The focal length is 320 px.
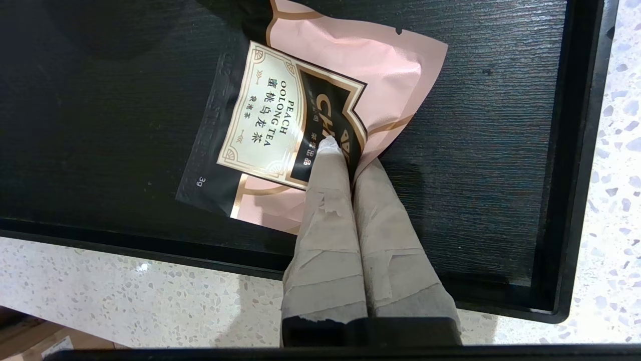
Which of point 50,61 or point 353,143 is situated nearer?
point 353,143

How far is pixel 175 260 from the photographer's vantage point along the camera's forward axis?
0.153m

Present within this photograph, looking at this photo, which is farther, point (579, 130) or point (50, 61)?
point (50, 61)

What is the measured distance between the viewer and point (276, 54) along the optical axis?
0.402 feet

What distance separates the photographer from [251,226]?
14.9 cm

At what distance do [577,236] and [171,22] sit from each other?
175mm

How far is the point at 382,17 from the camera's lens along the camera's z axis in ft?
0.371

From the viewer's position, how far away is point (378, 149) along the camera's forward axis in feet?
0.386

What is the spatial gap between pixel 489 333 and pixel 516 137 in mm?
81

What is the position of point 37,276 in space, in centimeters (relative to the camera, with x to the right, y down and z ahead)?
(-18.8, 6.2, 21.0)

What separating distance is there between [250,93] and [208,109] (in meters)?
0.024

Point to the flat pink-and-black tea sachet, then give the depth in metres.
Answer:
(321, 115), 0.122 metres

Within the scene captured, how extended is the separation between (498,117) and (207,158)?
117mm

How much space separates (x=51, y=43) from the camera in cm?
16.0

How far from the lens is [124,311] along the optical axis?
7.72 inches

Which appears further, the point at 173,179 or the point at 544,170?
the point at 173,179

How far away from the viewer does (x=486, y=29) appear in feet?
0.345

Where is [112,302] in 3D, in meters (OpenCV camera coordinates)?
(-0.130, 0.074, 0.197)
